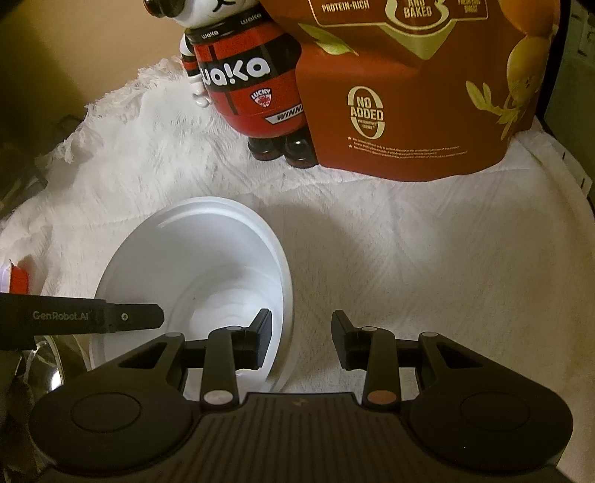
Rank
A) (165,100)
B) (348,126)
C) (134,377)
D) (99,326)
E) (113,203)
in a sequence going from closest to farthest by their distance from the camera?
1. (134,377)
2. (99,326)
3. (348,126)
4. (165,100)
5. (113,203)

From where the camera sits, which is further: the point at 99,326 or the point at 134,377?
the point at 99,326

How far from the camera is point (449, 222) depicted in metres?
0.200

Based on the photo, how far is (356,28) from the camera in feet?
0.375

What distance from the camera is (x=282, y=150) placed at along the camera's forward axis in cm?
26.5

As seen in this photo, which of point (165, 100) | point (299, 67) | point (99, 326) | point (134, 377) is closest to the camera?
point (134, 377)

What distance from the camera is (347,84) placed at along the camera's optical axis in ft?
0.512

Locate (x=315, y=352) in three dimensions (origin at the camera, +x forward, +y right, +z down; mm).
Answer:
(183, 11, 72)

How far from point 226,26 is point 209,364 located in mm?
186

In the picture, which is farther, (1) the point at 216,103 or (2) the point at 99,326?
(1) the point at 216,103

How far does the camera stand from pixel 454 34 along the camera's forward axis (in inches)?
3.96

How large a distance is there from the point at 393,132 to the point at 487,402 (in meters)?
0.179

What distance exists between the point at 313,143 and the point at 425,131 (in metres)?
0.099

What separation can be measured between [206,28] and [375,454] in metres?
0.218

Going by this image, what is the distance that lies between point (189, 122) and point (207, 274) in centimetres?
21.6

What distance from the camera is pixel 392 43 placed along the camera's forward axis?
115 millimetres

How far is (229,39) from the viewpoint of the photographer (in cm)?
14.0

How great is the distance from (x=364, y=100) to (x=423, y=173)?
0.285ft

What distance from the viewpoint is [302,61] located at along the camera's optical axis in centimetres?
16.0

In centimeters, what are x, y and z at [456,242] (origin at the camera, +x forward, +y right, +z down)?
(19.1, 12.2, -0.4)

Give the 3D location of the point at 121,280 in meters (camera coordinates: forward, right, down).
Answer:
(0.139, -0.105, 0.019)

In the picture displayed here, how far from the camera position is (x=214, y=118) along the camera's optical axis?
285 mm

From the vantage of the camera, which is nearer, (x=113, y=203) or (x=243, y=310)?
(x=243, y=310)
